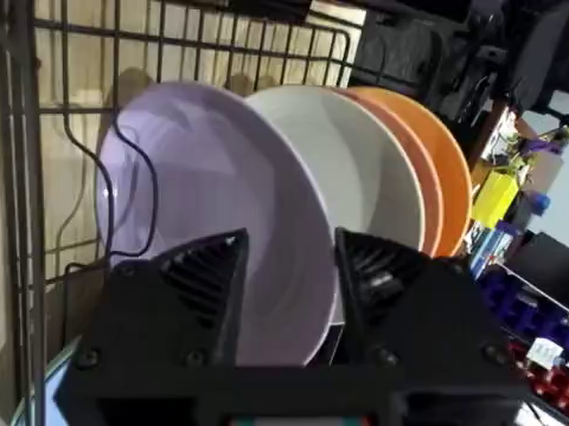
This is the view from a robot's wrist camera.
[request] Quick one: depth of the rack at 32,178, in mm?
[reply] 157 mm
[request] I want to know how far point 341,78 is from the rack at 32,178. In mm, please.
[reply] 321 mm
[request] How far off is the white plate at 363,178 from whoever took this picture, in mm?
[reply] 295 mm
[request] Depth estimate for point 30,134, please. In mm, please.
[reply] 148 mm
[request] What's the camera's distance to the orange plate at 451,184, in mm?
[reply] 325 mm
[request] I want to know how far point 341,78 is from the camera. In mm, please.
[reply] 417 mm
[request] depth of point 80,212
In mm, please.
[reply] 285 mm
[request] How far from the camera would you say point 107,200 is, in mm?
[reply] 287 mm
